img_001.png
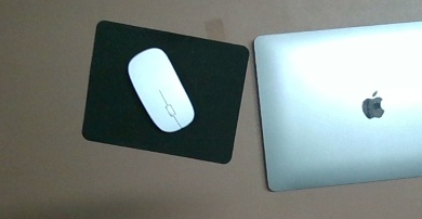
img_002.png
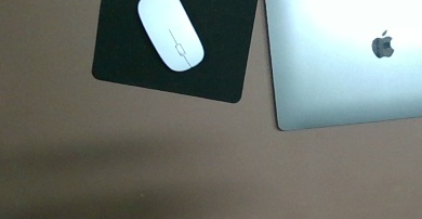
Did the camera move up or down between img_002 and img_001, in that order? Up
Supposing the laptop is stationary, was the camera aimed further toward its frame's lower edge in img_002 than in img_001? Yes
